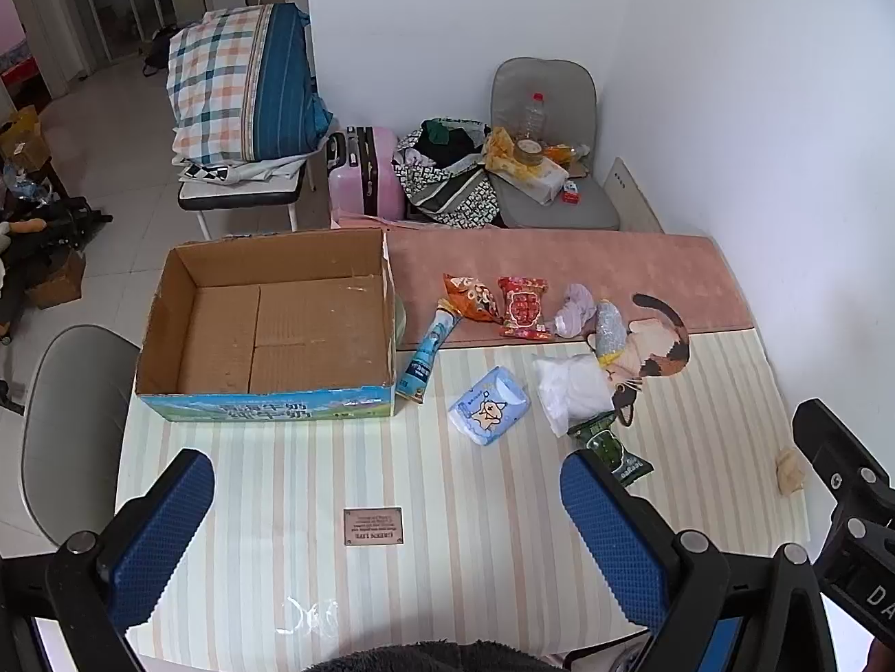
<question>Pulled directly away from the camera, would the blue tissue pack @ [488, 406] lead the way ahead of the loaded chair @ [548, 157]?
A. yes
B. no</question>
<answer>B</answer>
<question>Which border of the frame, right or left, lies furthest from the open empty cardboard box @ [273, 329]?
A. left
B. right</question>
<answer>B</answer>
